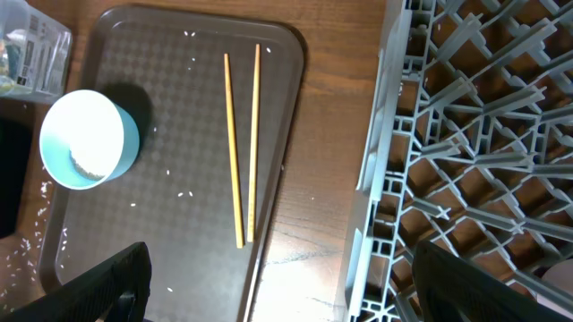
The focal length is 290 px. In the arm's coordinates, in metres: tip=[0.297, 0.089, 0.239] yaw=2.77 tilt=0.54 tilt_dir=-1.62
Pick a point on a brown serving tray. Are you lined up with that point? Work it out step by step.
Brown serving tray: at (158, 48)
Where the gripper would land: (323, 206)
Offset right in the picture ≈ -0.218 m
Offset up in the picture ≈ 0.203 m
Picture right, in the arm's axes = (cos(yaw), sin(yaw)) = (cos(2.77), sin(2.77)) = (-0.932, 0.363)
Picture up, in the arm's axes = (-sin(yaw), cos(yaw)) = (-0.363, -0.932)
Move = offset right × picture right + offset up × picture up = -0.218 × (-0.932, 0.363) + 0.203 × (-0.363, -0.932) = (0.129, -0.268) m
Goal = tip + move = (0.297, 0.089) + (0.129, -0.268) = (0.426, -0.179) m
Distance to move = √(0.129² + (-0.268)²) = 0.297 m
Lined up (within 0.02 m)? 0.297 ≥ 0.02, so no
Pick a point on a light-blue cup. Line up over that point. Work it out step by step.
Light-blue cup: at (88, 126)
Where the gripper would land: (323, 206)
Offset right in the picture ≈ -0.308 m
Offset up in the picture ≈ 0.098 m
Picture right, in the arm's axes = (cos(yaw), sin(yaw)) = (cos(2.77), sin(2.77)) = (-0.932, 0.363)
Picture up, in the arm's axes = (-sin(yaw), cos(yaw)) = (-0.363, -0.932)
Move = offset right × picture right + offset up × picture up = -0.308 × (-0.932, 0.363) + 0.098 × (-0.363, -0.932) = (0.251, -0.203) m
Goal = tip + move = (0.297, 0.089) + (0.251, -0.203) = (0.548, -0.114) m
Distance to move = √(0.251² + (-0.203)²) = 0.323 m
Lined up before the move (within 0.02 m)? 0.323 ≥ 0.02, so no
